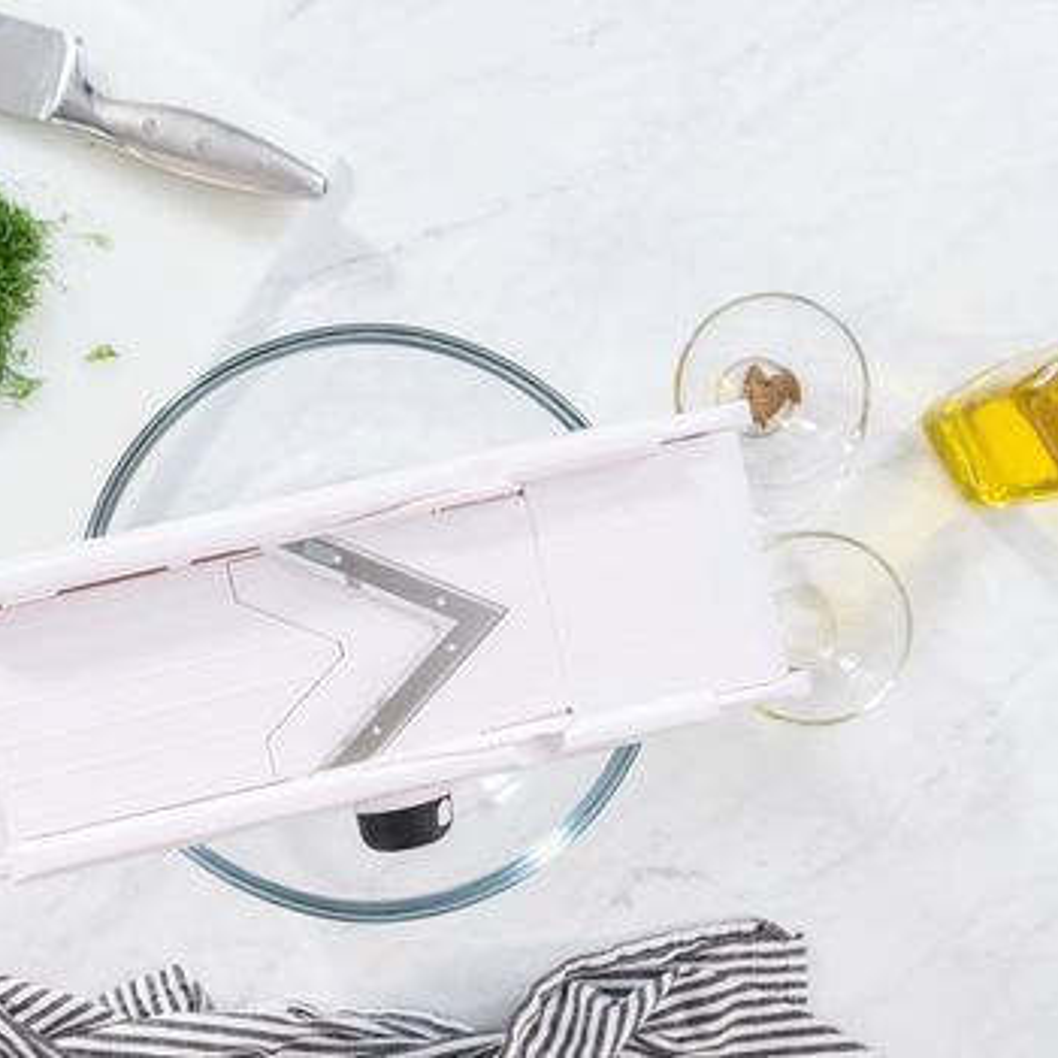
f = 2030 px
Operator: In the real world, how wide is the clear glass bowl @ x=315, y=445 in millimetres?
Robot: 251 mm
Operator: Where along the depth axis is the clear glass bowl @ x=315, y=445, counting from the camera in millimetres?
Robot: 856 mm
